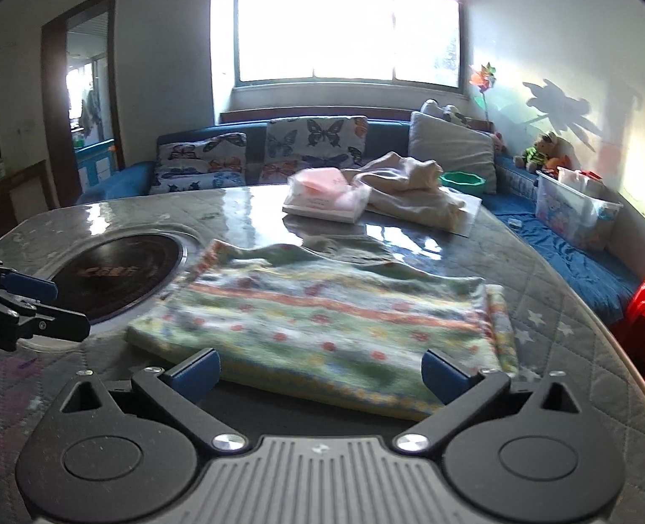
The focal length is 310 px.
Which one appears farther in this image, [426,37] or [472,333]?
[426,37]

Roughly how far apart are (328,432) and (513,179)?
1930mm

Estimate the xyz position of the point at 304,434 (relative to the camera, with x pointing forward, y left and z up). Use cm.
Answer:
(17.2, 1.1, -10.6)

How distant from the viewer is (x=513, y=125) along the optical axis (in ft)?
5.89

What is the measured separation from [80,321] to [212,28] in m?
2.31

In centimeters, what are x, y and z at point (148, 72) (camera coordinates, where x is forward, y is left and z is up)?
(167.5, 123.3, 136.8)

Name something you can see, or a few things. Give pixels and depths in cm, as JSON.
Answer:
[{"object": "folded green patterned cloth", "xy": [320, 316], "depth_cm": 24.2}, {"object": "worktop", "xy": [551, 279], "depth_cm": 32.3}]

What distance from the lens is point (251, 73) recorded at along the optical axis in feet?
7.87

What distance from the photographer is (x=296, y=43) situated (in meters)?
2.29

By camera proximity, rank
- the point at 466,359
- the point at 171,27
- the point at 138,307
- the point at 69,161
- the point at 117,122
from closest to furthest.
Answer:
1. the point at 466,359
2. the point at 138,307
3. the point at 171,27
4. the point at 117,122
5. the point at 69,161

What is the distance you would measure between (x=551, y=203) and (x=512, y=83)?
45.09 inches

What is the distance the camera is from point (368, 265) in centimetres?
31.4

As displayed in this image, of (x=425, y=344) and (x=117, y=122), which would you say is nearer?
(x=425, y=344)

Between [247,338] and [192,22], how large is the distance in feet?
7.58

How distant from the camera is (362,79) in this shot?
2437 mm

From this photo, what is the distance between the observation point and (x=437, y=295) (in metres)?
0.28

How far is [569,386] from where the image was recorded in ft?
0.21

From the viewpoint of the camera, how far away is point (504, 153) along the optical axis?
1918 millimetres
